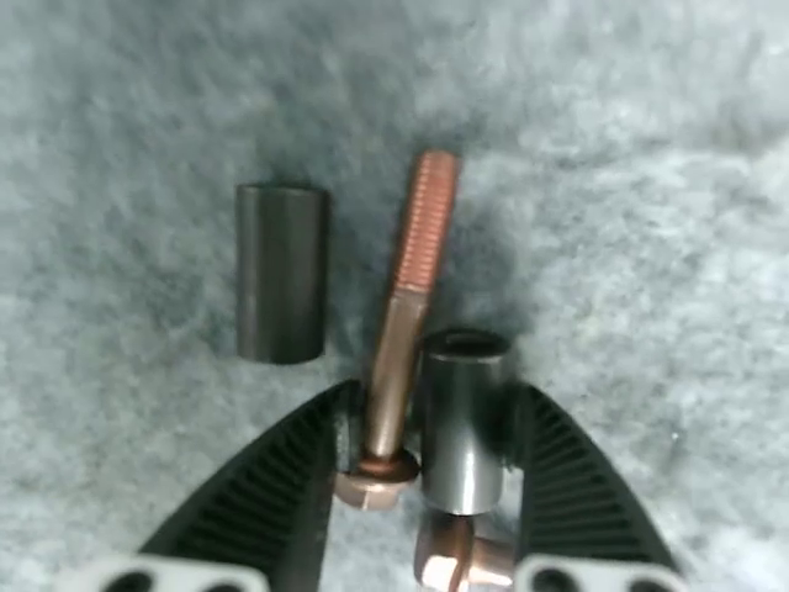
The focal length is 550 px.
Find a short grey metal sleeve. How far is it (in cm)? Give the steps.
Location: (280, 221)
Edge pixels: (282, 186), (282, 363)
Size in pixels = 363 - 186 = 177 px
Actual size ~ 3.3 cm
Distance = focal length * actual size / size in pixels = 550 * 3.3 / 177 = 10.3 cm
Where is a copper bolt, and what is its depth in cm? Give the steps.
Location: (387, 468)
Edge pixels: (368, 508), (457, 162)
Size in pixels = sqrt((457 - 368)**2 + (508 - 162)**2) = 357 px
Actual size ~ 7.1 cm
Distance = focal length * actual size / size in pixels = 550 * 7.1 / 357 = 10.9 cm
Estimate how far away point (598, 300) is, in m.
0.115
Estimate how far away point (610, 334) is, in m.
0.117
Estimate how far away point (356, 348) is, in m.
0.120
